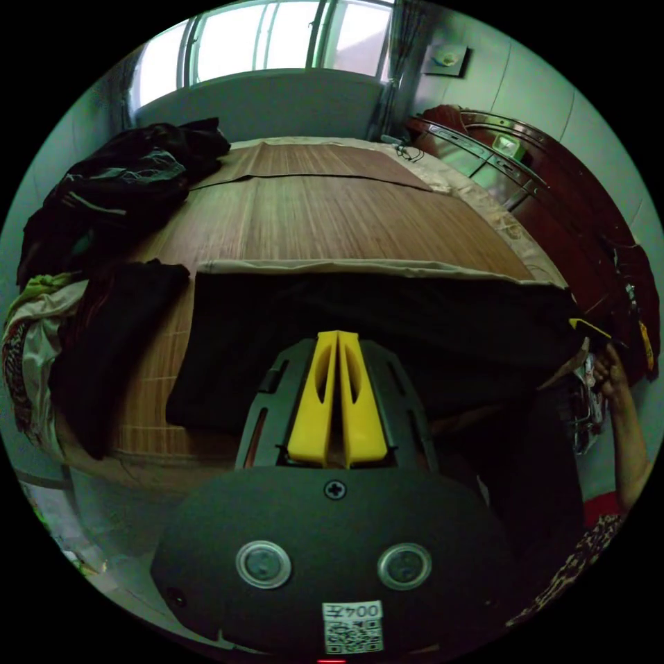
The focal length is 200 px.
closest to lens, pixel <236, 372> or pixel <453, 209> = pixel <236, 372>
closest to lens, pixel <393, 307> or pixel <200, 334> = pixel <200, 334>
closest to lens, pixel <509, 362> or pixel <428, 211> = pixel <509, 362>
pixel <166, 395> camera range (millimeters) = 244
